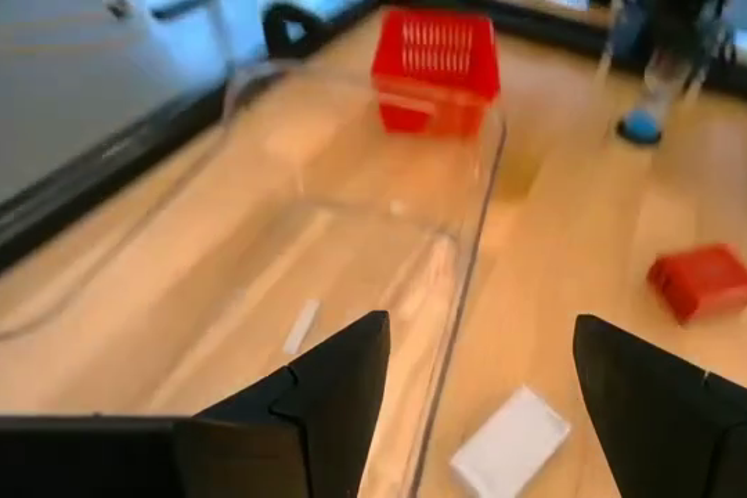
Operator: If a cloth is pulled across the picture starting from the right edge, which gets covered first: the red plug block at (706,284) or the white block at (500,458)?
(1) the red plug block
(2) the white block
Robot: 1
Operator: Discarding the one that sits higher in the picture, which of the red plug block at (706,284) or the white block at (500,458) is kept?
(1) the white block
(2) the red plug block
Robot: 1
